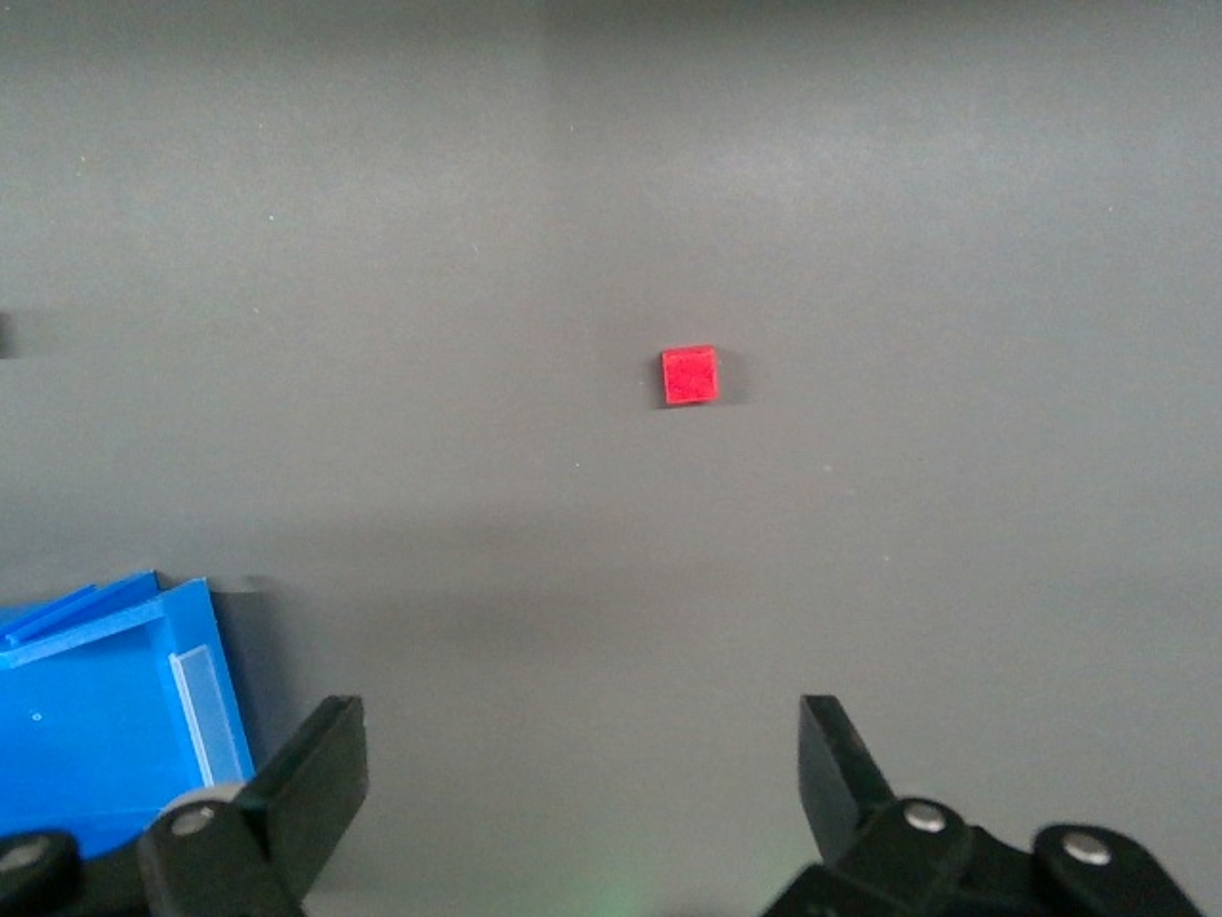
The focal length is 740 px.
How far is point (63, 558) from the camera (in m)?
0.62
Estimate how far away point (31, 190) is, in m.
0.55
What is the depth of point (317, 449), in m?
0.58
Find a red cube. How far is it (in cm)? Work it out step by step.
Pixel: (690, 367)
Opposite edges: (690, 346), (690, 402)
Size in pixels = 402 − 346 = 56 px
True size ≈ 3.9 cm
Distance = focal length × true size ÷ size in pixels = 740 × 3.9 ÷ 56 = 51.5 cm
